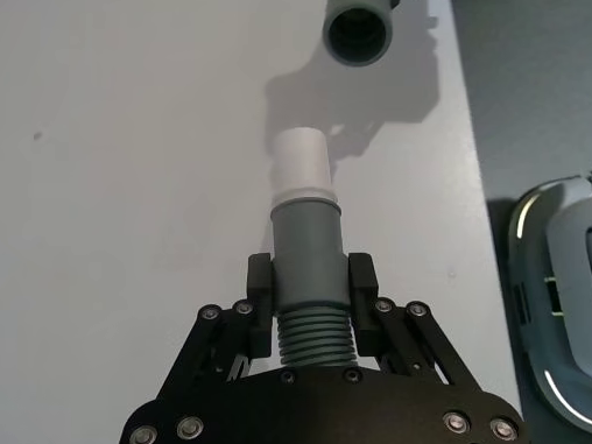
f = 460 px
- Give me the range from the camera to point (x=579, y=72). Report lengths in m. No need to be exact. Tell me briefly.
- The camera sees point (x=579, y=72) at a depth of 1.05 m.
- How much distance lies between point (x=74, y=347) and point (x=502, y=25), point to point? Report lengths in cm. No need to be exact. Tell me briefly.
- The 3D distance between point (x=74, y=347) and point (x=502, y=25) comes to 119 cm.
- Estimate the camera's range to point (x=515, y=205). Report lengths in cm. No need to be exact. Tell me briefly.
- The distance between the lens and point (x=515, y=205) is 93 cm.
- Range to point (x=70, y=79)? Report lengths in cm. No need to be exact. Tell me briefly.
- The camera sees point (x=70, y=79) at a depth of 33 cm.
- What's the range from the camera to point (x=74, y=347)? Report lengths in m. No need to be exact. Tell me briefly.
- Point (x=74, y=347) has a depth from the camera of 0.27 m.
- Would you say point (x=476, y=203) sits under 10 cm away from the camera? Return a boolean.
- false
